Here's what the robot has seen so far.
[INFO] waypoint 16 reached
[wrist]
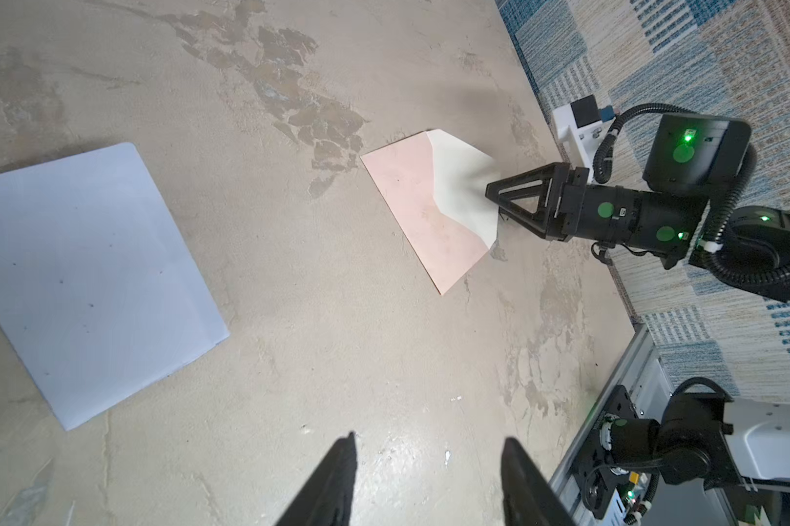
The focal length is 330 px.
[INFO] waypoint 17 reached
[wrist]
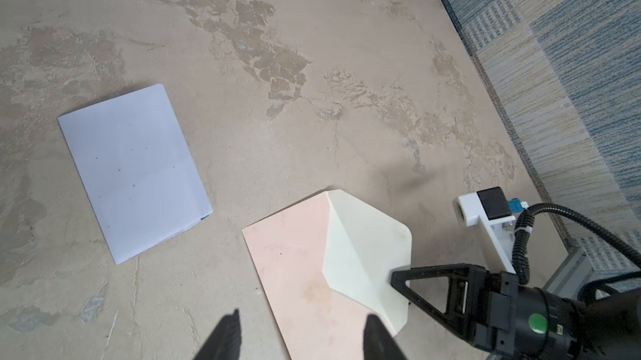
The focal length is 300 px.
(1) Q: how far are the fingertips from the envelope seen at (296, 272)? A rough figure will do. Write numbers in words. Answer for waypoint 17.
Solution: Two hundred thirty-three millimetres
